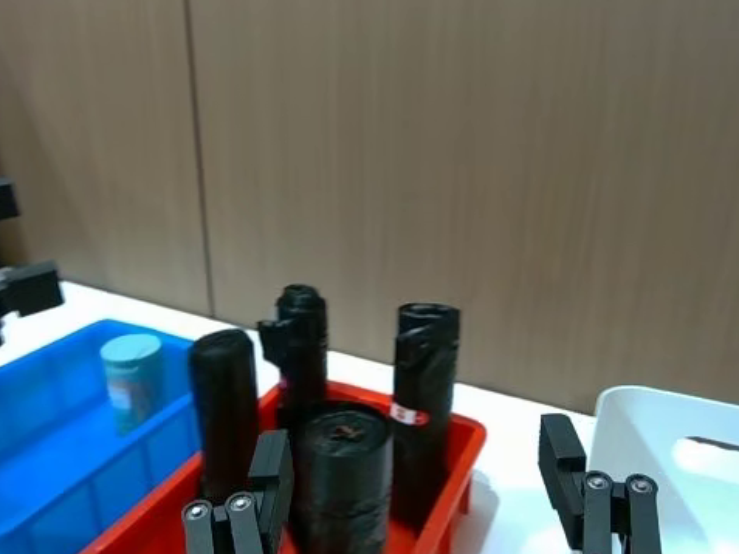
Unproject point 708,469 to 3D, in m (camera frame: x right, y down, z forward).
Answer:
(0.242, 0.138, 0.425)

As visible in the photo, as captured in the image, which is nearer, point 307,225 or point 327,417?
point 327,417

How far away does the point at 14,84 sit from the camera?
78.5cm

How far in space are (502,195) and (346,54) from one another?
204 mm

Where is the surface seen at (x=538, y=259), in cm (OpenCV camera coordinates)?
(15.9, -1.7, 56.8)

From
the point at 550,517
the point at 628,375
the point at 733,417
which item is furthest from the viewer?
the point at 628,375

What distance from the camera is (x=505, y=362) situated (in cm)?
62.2

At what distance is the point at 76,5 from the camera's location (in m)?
0.702

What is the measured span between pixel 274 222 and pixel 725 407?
47.4 centimetres

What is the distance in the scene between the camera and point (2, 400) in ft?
1.728

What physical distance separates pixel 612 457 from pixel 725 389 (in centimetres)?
17.9

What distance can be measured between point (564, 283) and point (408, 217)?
0.545 ft

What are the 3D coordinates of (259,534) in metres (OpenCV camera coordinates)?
(-0.024, 0.056, 0.136)

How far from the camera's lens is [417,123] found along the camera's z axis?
57.5 centimetres

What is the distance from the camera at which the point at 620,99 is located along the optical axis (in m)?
0.487

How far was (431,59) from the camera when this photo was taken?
0.547 meters

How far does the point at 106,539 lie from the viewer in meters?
0.358

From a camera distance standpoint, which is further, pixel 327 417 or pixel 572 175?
pixel 572 175

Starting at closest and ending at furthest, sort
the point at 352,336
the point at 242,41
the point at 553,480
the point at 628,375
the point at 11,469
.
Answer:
1. the point at 553,480
2. the point at 11,469
3. the point at 628,375
4. the point at 242,41
5. the point at 352,336

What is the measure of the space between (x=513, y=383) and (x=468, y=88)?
29.8 cm

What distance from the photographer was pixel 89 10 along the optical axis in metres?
0.696

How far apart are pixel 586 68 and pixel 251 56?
1.109 feet

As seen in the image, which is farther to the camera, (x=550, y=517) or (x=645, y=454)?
(x=550, y=517)
